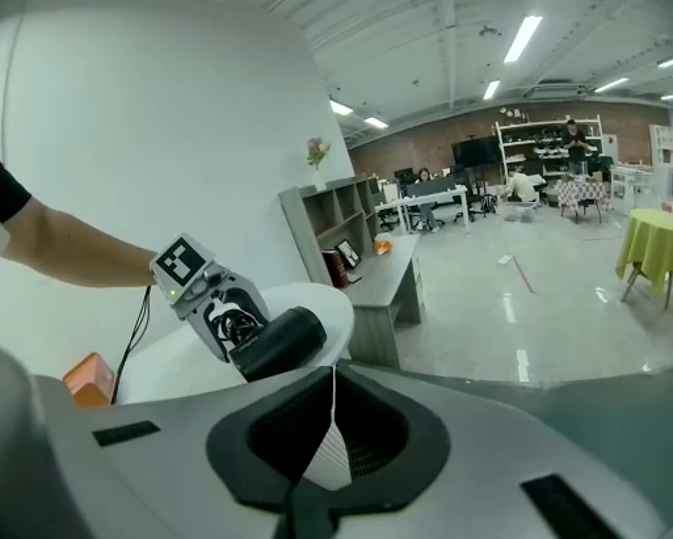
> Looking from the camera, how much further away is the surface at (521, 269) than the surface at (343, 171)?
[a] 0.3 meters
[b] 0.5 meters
[a] 0.3 meters
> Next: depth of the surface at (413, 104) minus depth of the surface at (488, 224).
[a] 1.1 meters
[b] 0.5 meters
[b] 0.5 meters
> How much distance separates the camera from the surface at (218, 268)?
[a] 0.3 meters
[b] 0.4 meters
[a] 0.3 meters
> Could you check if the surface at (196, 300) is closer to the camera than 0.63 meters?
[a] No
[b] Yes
[b] Yes
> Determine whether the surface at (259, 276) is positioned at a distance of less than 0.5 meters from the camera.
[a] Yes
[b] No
[b] No
